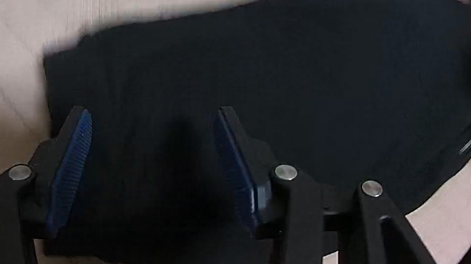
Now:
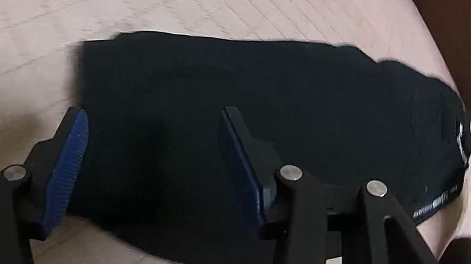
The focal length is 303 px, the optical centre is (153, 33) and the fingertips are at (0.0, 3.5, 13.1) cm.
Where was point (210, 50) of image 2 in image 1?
[190, 27]
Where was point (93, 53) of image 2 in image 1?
[57, 64]
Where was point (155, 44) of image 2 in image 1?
[127, 36]
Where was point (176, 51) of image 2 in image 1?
[154, 35]
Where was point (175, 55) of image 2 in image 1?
[153, 39]
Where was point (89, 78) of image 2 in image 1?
[62, 87]
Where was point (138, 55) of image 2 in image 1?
[111, 50]
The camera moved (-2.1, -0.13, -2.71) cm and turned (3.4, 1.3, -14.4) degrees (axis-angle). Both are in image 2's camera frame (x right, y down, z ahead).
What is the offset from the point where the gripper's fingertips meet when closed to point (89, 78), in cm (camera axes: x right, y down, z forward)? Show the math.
Match in image 1: (62, 87)
Lens distortion: small
With the camera's turn undone = (62, 87) rotated by (-3.4, -1.3, 14.4) degrees = (40, 80)
Disparity in x = 40 - 89 = -49 px
Pixels from centre = 40 - 153 = -113 px
Depth = (focal length * move right - pixels from centre * move ahead) / disparity = (303 * (-2.1) - (-113) * (-2.71)) / (-49) = (-636.3 - 306.23) / (-49) = -942.53 / (-49) = 19.2 cm
Right of the camera = (x - centre x) * depth / focal length = (89 - 153) * 19.2 / 303 = -4.1 cm
Down from the camera = (y - centre y) * depth / focal length = (78 - 33) * 19.2 / 303 = 2.9 cm
From the fingertips = (right, down, depth) - fingertips = (-4.1, 2.9, 19.2) - (0.0, 3.5, 13.1) = (-4.1, -0.6, 6.1) cm
Is that point where the fingertips would close? no
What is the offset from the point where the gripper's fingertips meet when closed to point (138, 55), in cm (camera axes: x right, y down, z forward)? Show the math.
Match in image 1: (111, 50)
Lens distortion: small
With the camera's turn undone = (111, 50) rotated by (-3.4, -1.3, 14.4) degrees = (99, 56)
Disparity in x = 99 - 138 = -39 px
Pixels from centre = 99 - 153 = -54 px
Depth = (focal length * move right - pixels from centre * move ahead) / disparity = (303 * (-2.1) - (-54) * (-2.71)) / (-39) = (-636.3 - 146.34) / (-39) = -782.64 / (-39) = 20.1 cm
Right of the camera = (x - centre x) * depth / focal length = (138 - 153) * 20.1 / 303 = -1.0 cm
Down from the camera = (y - centre y) * depth / focal length = (55 - 33) * 20.1 / 303 = 1.5 cm
From the fingertips = (right, down, depth) - fingertips = (-1.0, 1.5, 20.1) - (0.0, 3.5, 13.1) = (-1.0, -2.0, 7.0) cm
Is that point where the fingertips would close? no
